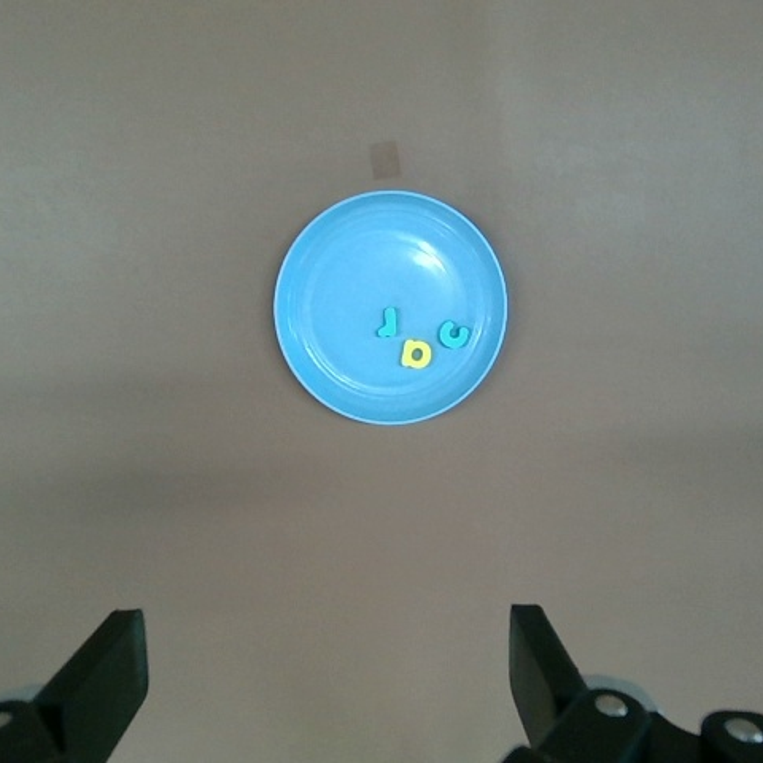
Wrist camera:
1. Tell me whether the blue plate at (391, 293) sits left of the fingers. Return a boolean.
false
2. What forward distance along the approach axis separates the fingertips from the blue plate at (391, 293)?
approx. 38.5 cm
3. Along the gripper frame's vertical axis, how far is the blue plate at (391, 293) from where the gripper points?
11.2 cm up
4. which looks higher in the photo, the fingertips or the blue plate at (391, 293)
the blue plate at (391, 293)
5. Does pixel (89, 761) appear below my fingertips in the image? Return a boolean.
true
